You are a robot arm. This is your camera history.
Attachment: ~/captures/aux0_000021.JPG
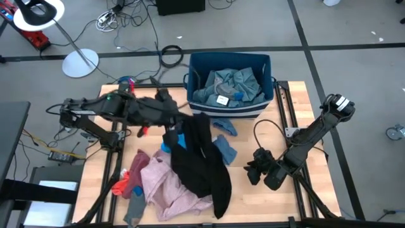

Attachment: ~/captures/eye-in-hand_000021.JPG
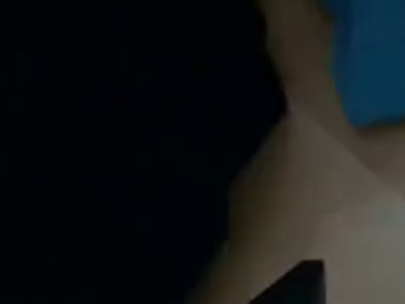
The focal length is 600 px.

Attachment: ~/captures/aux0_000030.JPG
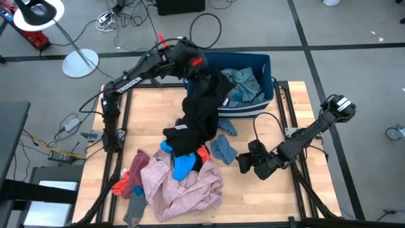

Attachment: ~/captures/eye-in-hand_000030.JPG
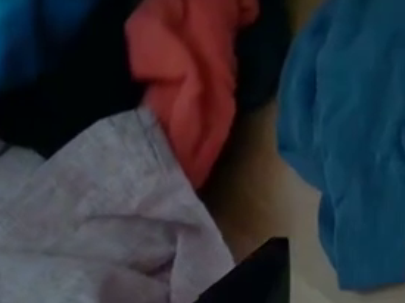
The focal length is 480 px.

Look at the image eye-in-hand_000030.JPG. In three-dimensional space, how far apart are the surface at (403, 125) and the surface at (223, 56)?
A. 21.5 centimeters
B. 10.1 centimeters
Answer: B. 10.1 centimeters
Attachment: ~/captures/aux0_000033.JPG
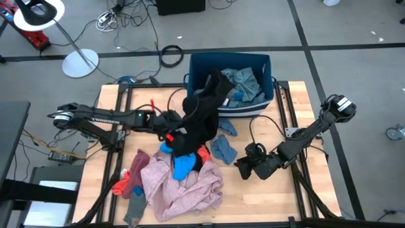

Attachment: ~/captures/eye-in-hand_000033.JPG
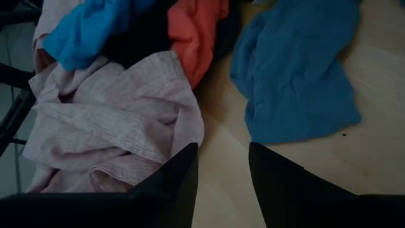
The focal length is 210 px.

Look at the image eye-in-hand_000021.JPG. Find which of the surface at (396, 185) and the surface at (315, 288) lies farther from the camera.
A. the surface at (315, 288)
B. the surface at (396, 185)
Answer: B. the surface at (396, 185)
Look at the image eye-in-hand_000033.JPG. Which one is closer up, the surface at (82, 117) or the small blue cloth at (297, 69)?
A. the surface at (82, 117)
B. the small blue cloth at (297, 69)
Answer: B. the small blue cloth at (297, 69)
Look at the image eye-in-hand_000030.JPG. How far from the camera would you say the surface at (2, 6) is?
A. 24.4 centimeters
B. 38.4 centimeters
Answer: A. 24.4 centimeters
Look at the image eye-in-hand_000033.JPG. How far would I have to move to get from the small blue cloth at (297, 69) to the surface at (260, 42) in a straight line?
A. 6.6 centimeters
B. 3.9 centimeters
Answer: B. 3.9 centimeters
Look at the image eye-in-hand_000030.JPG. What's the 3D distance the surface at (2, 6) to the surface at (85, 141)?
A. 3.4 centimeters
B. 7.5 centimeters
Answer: B. 7.5 centimeters
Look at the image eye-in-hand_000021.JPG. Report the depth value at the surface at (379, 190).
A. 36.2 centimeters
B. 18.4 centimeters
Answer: B. 18.4 centimeters
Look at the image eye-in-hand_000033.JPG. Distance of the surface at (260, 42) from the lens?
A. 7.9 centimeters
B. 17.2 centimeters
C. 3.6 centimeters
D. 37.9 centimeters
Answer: B. 17.2 centimeters
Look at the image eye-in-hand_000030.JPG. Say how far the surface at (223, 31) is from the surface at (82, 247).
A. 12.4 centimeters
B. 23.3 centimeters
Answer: A. 12.4 centimeters
